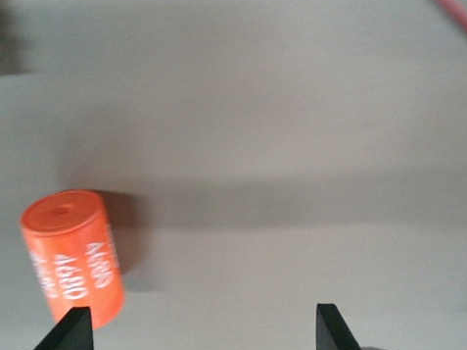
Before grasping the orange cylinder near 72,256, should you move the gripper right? No.
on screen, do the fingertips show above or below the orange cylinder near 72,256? Below.
